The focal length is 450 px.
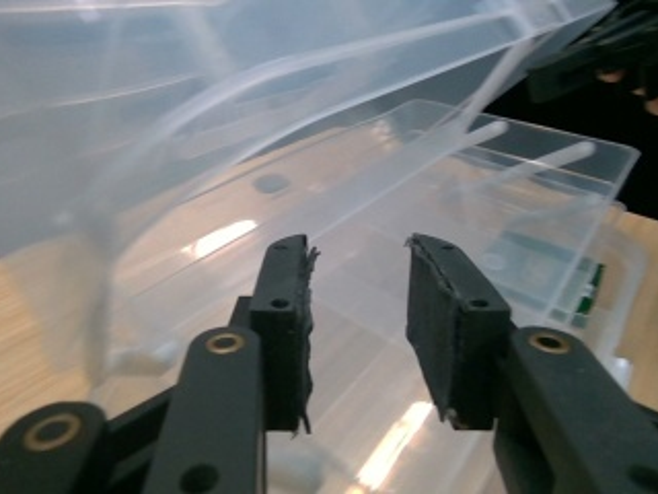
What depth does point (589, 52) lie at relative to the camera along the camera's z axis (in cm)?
29.6

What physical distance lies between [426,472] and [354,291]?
175 millimetres

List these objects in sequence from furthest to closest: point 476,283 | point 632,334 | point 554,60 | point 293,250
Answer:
point 632,334 → point 554,60 → point 293,250 → point 476,283

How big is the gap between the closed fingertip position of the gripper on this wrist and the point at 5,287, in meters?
0.422

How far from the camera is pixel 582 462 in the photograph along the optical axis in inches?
2.02

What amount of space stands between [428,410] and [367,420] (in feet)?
0.146

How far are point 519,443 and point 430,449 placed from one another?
0.240 m

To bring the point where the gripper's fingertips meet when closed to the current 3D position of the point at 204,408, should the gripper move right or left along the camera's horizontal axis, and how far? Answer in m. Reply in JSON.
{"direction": "left", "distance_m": 0.023}

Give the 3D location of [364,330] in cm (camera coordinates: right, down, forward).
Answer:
(3.0, 7.0, 37.7)

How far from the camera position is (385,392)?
0.325 metres

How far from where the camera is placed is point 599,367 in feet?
0.223

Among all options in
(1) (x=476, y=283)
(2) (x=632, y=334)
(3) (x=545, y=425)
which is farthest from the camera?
(2) (x=632, y=334)

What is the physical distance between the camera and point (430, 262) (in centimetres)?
10.2

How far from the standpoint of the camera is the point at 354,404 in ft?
1.035

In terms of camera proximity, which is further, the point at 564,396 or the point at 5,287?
the point at 5,287

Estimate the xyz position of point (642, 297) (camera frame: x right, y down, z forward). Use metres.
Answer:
(0.292, 0.047, 0.424)

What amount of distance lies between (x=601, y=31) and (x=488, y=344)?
32.6 cm

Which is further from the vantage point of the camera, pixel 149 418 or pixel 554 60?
pixel 554 60

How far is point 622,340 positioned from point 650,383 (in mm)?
41

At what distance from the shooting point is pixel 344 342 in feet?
1.196

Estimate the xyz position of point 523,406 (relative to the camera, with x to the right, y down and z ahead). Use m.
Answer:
(0.030, 0.024, 0.069)

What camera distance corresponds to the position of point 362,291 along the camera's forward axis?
41.7 centimetres

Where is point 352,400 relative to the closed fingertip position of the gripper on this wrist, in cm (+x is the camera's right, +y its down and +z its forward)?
(1.1, 10.2, 20.5)

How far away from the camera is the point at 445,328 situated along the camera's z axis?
8.7 centimetres

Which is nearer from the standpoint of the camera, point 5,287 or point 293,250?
point 293,250

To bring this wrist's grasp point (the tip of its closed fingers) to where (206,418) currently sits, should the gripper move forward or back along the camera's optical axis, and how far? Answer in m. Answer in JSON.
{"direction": "back", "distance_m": 0.055}

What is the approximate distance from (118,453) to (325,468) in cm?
23.6
